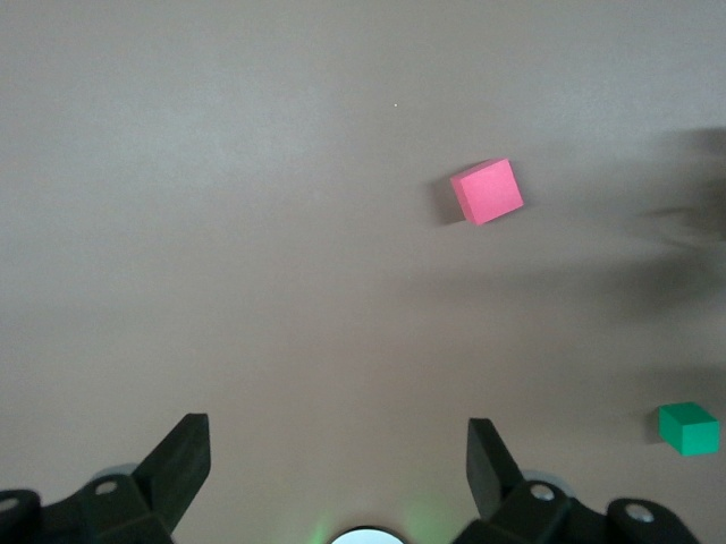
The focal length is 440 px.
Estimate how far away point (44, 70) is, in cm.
54.2
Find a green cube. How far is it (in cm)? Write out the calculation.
Position in the image: (689, 427)
Opposite edges: (689, 402), (689, 455)
Size in the image = 455 - 402 = 53 px
True size: about 7.3 cm
Distance from the camera = focal length * true size / size in the image = 440 * 7.3 / 53 = 60.6 cm
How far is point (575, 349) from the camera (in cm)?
62.4
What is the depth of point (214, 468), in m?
0.678
